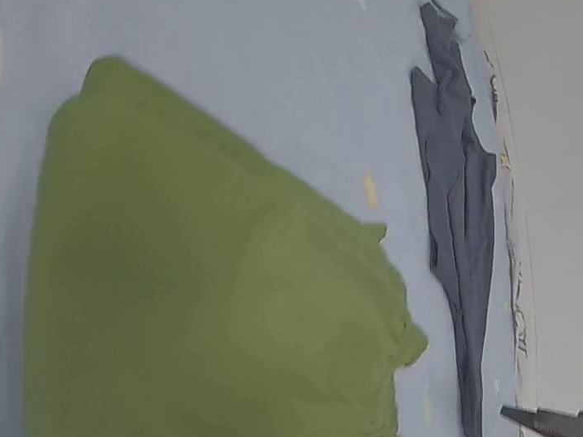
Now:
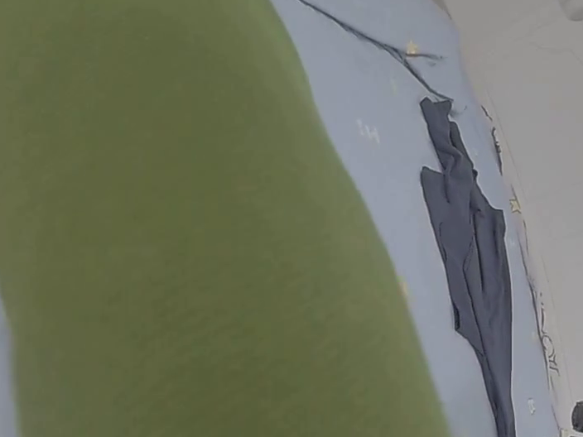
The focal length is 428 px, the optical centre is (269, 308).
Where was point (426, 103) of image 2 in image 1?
[427, 10]
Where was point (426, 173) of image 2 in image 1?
[417, 74]
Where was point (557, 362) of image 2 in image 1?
[527, 344]
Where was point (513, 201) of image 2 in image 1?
[503, 156]
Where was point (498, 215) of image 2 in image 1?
[489, 160]
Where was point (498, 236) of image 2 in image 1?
[487, 182]
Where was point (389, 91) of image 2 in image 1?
out of view
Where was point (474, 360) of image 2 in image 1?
[447, 313]
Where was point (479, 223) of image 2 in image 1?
[470, 156]
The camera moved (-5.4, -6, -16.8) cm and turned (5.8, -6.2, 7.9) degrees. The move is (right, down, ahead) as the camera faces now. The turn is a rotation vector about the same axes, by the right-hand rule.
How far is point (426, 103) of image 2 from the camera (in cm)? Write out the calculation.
Match in image 1: (427, 10)
Lens distortion: too large to triangulate
Estimated depth ≈ 80.2 cm
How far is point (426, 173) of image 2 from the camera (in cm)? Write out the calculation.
Match in image 1: (417, 74)
Lens distortion: too large to triangulate
Estimated depth ≈ 69.4 cm
